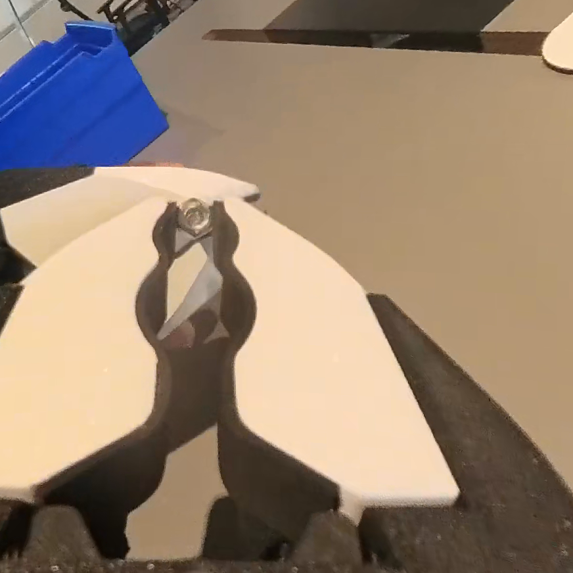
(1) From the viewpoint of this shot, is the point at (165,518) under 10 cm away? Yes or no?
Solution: No
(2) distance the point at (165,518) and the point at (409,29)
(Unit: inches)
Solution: ~13.8 in
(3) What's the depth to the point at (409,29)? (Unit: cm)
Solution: ~38.4 cm
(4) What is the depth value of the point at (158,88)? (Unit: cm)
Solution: ~55.9 cm
